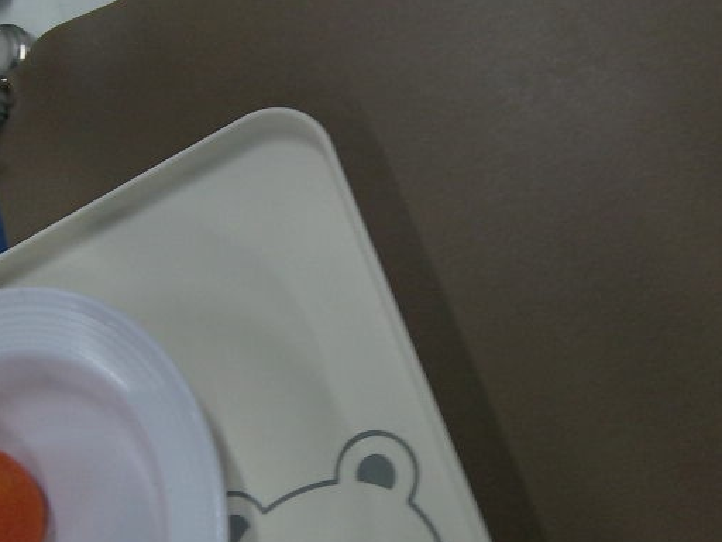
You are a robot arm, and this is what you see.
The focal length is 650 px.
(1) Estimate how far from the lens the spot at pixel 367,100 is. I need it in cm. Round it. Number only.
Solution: 31
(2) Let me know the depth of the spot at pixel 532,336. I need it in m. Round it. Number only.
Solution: 0.26
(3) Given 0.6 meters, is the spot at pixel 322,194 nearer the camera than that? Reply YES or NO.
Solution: YES
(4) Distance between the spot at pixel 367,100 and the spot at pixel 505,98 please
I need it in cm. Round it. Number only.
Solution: 6
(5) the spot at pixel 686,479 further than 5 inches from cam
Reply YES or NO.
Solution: YES
